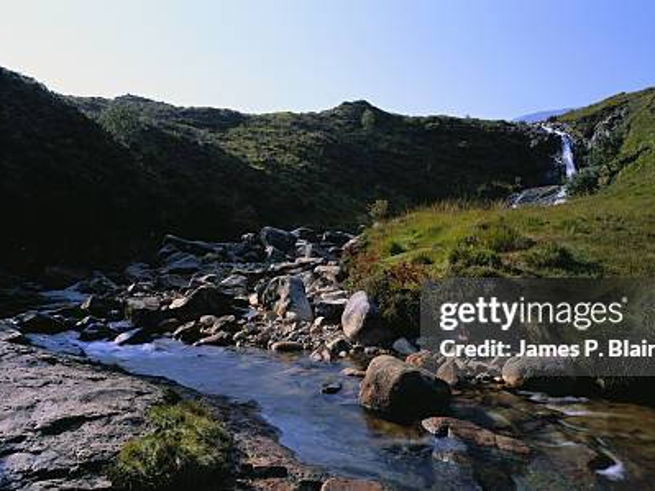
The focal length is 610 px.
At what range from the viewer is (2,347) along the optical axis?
1279 centimetres

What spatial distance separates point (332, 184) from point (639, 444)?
60.1m

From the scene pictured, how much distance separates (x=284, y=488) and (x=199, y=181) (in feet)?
154

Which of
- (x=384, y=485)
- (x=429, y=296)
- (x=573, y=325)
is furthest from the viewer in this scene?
(x=429, y=296)

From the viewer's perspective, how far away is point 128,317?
1992 centimetres

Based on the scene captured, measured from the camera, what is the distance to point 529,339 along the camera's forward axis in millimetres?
13591

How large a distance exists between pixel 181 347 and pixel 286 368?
3930mm

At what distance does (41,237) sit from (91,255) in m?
3.50

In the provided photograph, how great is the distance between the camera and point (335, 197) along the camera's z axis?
6418 centimetres

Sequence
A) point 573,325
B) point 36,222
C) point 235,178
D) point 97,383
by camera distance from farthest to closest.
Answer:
point 235,178 → point 36,222 → point 573,325 → point 97,383

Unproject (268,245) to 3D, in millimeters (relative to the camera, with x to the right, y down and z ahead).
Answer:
(-3565, -2, 36890)

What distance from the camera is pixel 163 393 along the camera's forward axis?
1043cm

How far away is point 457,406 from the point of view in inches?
447

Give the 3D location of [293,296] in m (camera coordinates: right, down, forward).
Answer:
(-1.07, 1.59, 19.07)

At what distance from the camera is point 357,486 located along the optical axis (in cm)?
764

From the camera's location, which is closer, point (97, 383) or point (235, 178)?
point (97, 383)

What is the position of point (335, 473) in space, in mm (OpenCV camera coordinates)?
(114, 3122, 8351)

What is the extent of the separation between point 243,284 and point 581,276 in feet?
45.8

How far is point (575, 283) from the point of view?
47.8ft

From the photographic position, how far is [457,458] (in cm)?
898

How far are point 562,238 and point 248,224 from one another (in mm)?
29606

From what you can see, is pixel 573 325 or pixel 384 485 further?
pixel 573 325

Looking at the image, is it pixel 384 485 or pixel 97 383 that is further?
pixel 97 383
